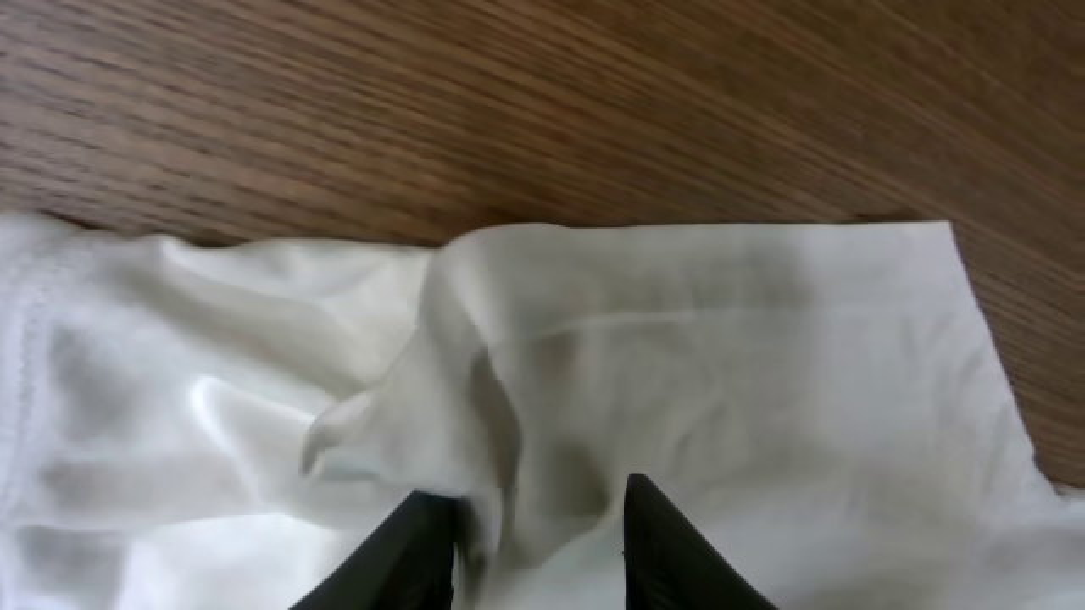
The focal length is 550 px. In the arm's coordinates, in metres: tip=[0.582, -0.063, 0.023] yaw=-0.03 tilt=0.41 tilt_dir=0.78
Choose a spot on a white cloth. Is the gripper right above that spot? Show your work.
White cloth: pixel (755, 363)
Spot straight below the gripper: (514, 457)
Gap right in the image ≈ 0.063 m
Gap up in the image ≈ 0.013 m
Image right, in the arm's axes = (cos(yaw), sin(yaw)) = (cos(-0.03), sin(-0.03)) = (1.000, -0.030)
Image up, in the arm's axes = (-sin(yaw), cos(yaw)) = (0.030, 1.000)
Move = gap right * image right + gap up * image up = 0.063 * (1.000, -0.030) + 0.013 * (0.030, 1.000) = (0.063, 0.011) m
New position = tip + move = (0.582, -0.063) + (0.063, 0.011) = (0.645, -0.052) m
Distance to move = sqrt(0.063^2 + 0.011^2) = 0.064 m
Lined up (within 0.02 m)? 0.064 >= 0.02, so no
